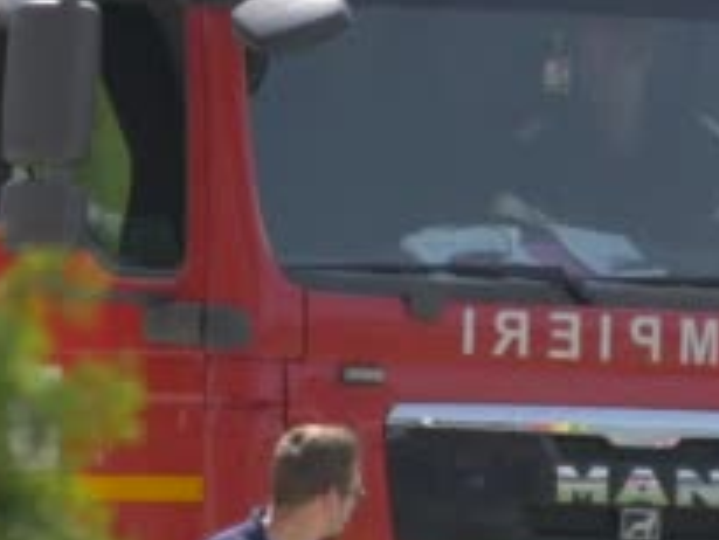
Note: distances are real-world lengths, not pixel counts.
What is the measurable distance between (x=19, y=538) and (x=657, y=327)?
494 inches

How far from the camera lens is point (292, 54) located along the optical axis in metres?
20.1

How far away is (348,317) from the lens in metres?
19.9

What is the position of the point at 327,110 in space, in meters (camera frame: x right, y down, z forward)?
(-0.07, -0.33, 20.21)

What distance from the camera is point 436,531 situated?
66.4 feet

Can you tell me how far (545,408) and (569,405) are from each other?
7 cm

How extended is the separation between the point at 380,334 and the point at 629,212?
0.93 m

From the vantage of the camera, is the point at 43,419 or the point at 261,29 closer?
the point at 43,419

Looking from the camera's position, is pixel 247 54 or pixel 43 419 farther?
pixel 247 54

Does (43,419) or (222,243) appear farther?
(222,243)

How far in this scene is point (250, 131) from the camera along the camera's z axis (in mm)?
19989

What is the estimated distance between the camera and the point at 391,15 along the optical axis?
20.5 m

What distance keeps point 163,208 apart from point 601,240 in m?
1.11

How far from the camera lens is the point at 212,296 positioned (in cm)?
1977

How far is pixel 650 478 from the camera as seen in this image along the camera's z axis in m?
20.5

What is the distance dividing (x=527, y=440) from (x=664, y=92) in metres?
1.02

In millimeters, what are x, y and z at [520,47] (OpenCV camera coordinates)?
(344, -475, 20651)

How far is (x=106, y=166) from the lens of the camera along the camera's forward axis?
65.1 ft

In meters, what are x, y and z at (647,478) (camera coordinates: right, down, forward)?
(0.61, 0.44, 20.46)

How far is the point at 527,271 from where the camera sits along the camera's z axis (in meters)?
20.3

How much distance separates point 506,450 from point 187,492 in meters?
0.84
